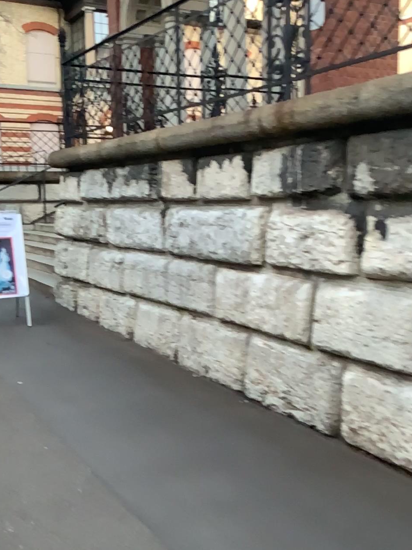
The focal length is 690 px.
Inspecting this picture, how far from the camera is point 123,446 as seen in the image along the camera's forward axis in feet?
12.7

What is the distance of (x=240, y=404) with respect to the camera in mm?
4648

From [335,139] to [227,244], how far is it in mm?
1256

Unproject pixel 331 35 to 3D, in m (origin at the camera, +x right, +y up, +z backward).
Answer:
(0.76, 1.44, -4.13)

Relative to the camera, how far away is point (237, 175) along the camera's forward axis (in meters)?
4.83

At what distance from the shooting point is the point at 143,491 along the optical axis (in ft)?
10.9

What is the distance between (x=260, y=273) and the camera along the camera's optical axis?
180 inches

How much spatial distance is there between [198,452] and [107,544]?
1007mm

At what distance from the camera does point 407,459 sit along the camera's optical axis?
3.37 metres

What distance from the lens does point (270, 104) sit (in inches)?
174

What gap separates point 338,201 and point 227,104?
1426mm

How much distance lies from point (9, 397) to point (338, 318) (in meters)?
2.28

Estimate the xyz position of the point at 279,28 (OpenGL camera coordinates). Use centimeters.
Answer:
(47, 157, -439)

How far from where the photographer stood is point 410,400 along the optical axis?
339cm

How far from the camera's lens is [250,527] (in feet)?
9.68

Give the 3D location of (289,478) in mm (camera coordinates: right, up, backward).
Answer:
(418, -1016, -3436)
